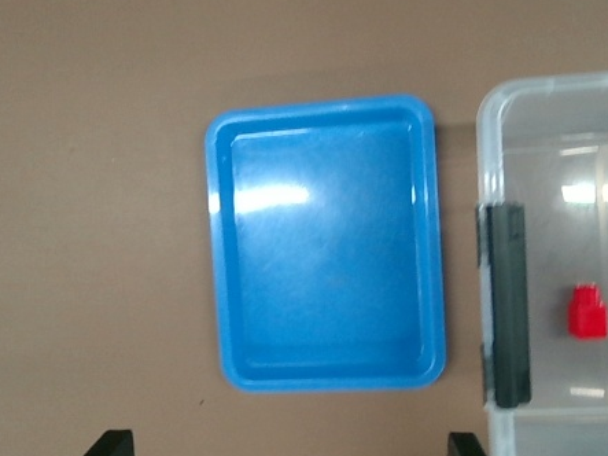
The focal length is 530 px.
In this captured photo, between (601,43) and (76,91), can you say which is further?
(76,91)

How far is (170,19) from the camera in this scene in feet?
2.19

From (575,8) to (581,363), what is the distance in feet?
1.32

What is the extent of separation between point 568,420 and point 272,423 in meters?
0.36

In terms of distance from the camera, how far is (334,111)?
2.007 ft

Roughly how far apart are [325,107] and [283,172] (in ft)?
0.30

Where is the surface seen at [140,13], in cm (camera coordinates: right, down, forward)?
(-19.9, -26.2, 67.4)

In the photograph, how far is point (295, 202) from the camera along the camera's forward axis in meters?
0.65

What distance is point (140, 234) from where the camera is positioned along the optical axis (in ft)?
2.22

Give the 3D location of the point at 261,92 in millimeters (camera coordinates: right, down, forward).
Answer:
(-50, -161, 652)

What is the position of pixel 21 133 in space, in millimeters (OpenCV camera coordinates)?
(-361, -119, 699)

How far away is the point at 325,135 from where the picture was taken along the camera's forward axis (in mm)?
639

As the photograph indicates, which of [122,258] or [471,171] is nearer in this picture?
[471,171]

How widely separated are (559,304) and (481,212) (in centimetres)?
22.6

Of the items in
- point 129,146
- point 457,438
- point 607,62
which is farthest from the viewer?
point 129,146

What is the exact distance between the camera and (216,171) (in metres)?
0.64

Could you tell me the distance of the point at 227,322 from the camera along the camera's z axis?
2.105 ft

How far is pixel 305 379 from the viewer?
0.63 meters

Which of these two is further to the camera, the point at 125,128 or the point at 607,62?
the point at 125,128

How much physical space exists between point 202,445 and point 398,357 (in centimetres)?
27.5

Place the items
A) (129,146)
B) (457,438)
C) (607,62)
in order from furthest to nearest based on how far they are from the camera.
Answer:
1. (129,146)
2. (607,62)
3. (457,438)

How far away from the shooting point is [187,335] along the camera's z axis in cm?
66.8

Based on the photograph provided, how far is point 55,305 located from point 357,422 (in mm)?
415
